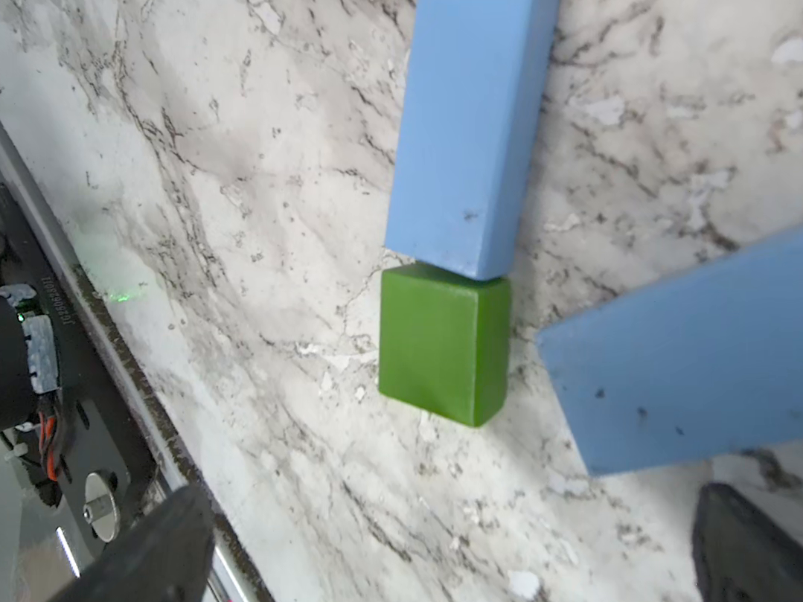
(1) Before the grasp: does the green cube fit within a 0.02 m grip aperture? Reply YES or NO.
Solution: NO
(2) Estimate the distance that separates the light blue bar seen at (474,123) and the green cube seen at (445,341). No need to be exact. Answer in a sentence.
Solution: The distance of the light blue bar from the green cube is about 0.05 m.
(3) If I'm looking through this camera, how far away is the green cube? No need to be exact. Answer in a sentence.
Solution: Along the camera's viewing axis, the green cube is 0.12 m out.
